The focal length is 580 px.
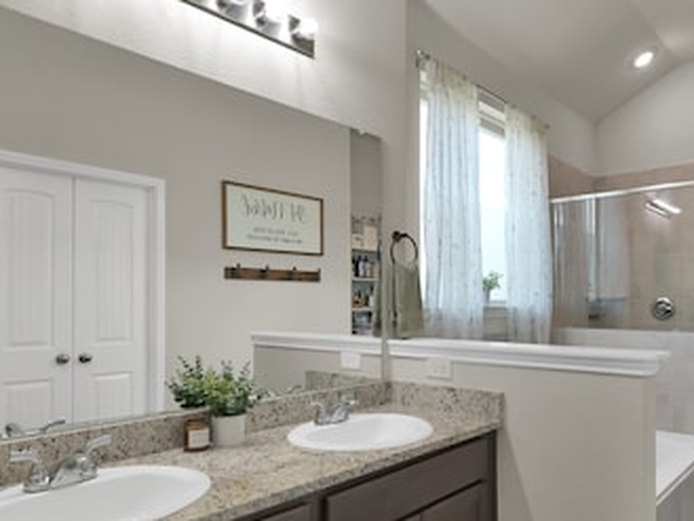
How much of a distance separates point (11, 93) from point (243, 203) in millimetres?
661

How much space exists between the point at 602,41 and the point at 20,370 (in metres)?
3.63

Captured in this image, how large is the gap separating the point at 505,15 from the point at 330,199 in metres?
1.72

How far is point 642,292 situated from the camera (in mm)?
3578

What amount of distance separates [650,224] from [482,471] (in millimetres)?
2389

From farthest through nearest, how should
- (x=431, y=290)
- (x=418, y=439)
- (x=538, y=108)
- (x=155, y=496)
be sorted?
(x=538, y=108) > (x=431, y=290) > (x=418, y=439) > (x=155, y=496)

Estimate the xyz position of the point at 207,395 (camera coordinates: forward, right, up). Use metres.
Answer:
(1.74, -0.41, -0.41)

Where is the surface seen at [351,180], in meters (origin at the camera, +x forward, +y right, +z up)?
(2.33, 0.03, 0.31)

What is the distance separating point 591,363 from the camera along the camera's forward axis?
1800mm

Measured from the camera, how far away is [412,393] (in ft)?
7.37

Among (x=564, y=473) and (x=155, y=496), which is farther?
(x=564, y=473)

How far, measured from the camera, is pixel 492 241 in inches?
135

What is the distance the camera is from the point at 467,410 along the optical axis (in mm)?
2100

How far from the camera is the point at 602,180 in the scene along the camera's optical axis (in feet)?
14.8

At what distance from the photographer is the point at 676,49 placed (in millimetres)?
3890

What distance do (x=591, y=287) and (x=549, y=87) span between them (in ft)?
4.61

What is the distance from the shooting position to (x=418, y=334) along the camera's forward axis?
8.48 feet

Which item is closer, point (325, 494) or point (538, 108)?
point (325, 494)

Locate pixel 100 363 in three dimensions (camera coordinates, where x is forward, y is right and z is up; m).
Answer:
(1.59, -0.65, -0.28)

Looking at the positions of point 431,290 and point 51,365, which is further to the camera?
point 431,290

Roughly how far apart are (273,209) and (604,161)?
11.4ft

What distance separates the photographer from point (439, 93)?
2991mm

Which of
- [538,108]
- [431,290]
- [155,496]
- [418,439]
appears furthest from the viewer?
[538,108]
